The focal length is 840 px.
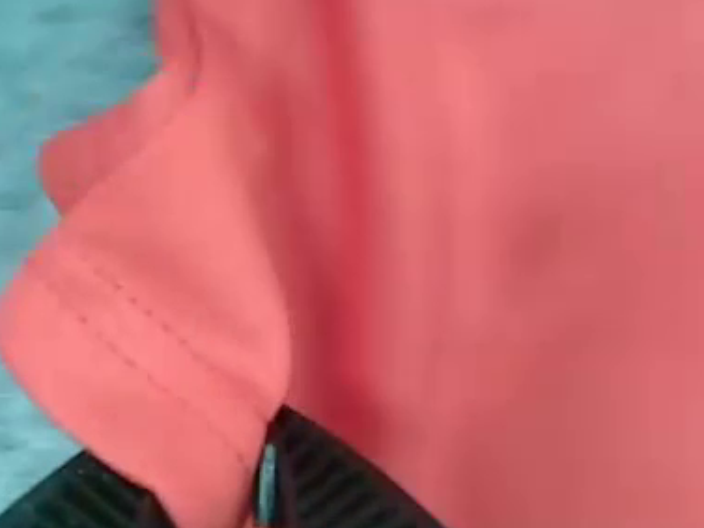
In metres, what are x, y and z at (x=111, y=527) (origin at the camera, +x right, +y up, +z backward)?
(-0.028, -0.031, -0.097)

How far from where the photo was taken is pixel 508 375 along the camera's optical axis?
0.155 metres

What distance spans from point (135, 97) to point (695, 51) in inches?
3.47

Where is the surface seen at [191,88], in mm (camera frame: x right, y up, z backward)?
(-24, 26, -125)

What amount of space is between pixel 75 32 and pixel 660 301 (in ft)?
0.355

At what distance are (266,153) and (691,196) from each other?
72 millimetres

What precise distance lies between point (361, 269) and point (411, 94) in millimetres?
30

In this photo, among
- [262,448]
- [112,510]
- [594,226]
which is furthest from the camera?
[594,226]

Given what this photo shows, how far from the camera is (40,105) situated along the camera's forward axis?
0.425ft

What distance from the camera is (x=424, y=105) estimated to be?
0.134m

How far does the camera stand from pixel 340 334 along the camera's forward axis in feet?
0.474

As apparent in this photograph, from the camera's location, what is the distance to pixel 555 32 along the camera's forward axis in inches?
5.30

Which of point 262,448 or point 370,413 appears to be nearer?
point 262,448

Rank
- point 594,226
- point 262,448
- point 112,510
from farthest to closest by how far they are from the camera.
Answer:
point 594,226 > point 262,448 > point 112,510

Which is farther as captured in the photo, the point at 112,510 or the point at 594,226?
the point at 594,226

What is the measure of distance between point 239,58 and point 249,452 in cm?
5.9

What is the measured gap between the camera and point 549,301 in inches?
5.94

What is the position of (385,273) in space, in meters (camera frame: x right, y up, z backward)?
(0.006, -0.002, -0.142)

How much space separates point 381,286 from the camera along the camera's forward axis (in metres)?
0.143

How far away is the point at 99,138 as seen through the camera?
126mm

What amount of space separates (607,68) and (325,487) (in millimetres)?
80

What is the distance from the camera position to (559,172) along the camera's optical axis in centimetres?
14.3
